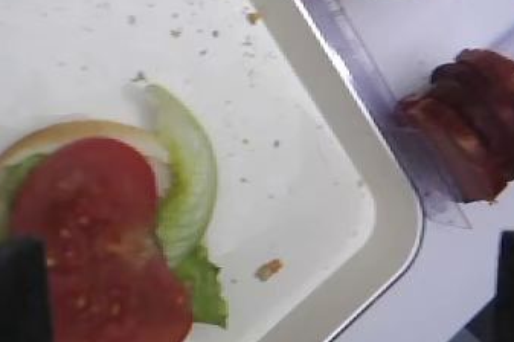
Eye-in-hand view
Relative to my fingers, the red tomato slice is on my left.
To be level with the red tomato slice, the gripper must still advance 13.8 cm.
